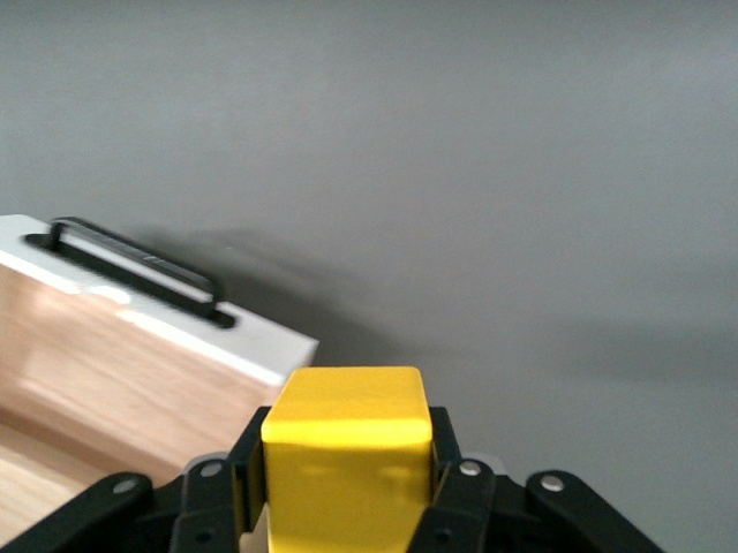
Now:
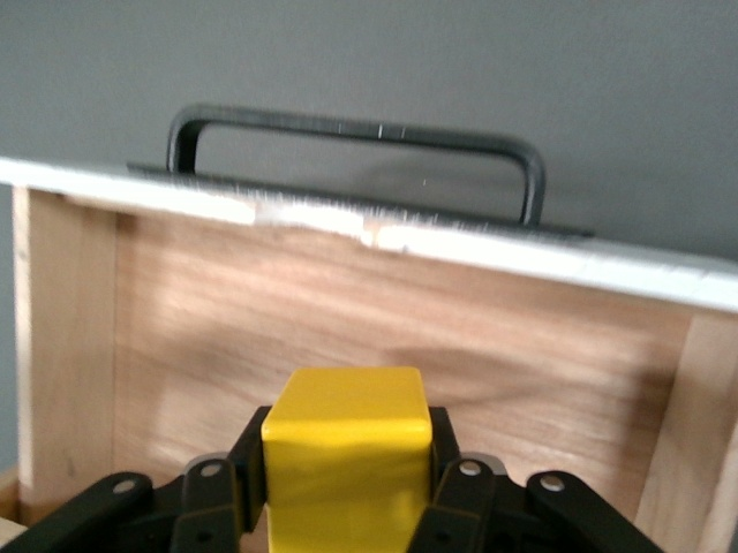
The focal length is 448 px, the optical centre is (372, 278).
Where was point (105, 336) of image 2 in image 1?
[2, 312]
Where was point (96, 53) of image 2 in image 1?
[22, 103]
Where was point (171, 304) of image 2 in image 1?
[46, 301]
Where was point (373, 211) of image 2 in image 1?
[137, 295]
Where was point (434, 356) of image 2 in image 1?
[181, 357]
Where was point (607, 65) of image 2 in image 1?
[331, 207]
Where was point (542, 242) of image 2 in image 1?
[195, 327]
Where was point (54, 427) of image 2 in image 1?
out of view
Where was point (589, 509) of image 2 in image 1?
on the gripper
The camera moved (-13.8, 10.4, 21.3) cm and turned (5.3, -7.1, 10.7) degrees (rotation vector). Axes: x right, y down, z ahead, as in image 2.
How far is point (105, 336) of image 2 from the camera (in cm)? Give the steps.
Match in image 1: (2, 312)
Lens distortion: small
Corrected for the turn = (2, 312) rotated by (-5.3, 7.1, -10.7) degrees = (97, 408)
Parallax in y = 408 − 336 = 72 px
Pixels from centre = 408 − 278 = 130 px
Depth = (focal length × move down − pixels from centre × move ahead) ÷ parallax = (448 × 10.4 − 130 × 21.3) ÷ 72 = (4659.2 − 2769) ÷ 72 = 1890.2 ÷ 72 = 26.3 cm
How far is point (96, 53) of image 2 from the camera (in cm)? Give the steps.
Match in image 1: (22, 103)
Lens distortion: small
Corrected for the turn = (22, 103) rotated by (-5.3, 7.1, -10.7) degrees = (91, 217)
Parallax in y = 217 − 53 = 164 px
Pixels from centre = 217 − 278 = -61 px
Depth = (focal length × move down − pixels from centre × move ahead) ÷ parallax = (448 × 10.4 − (-61) × 21.3) ÷ 164 = (4659.2 − (-1299.3)) ÷ 164 = 5958.5 ÷ 164 = 36.3 cm
